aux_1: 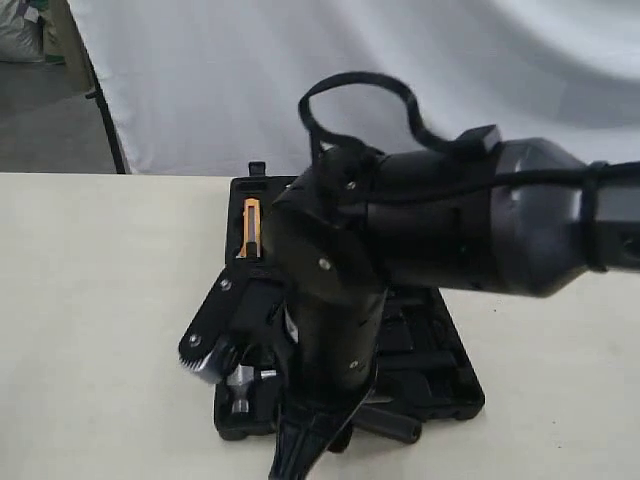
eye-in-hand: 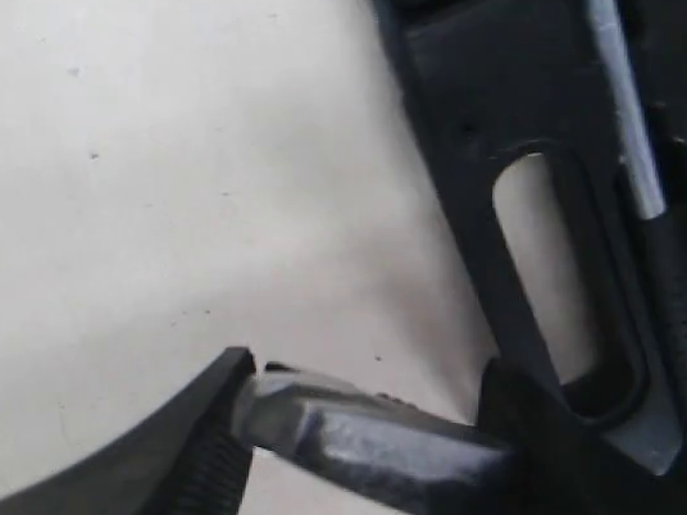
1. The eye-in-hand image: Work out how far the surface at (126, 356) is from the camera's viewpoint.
About 22.0 cm.
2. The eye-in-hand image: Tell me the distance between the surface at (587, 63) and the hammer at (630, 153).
About 3.2 cm.
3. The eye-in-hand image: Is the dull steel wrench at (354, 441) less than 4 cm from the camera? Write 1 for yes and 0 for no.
0
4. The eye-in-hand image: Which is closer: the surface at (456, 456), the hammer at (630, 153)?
The surface at (456, 456).
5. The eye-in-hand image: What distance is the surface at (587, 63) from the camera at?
About 18.3 cm.
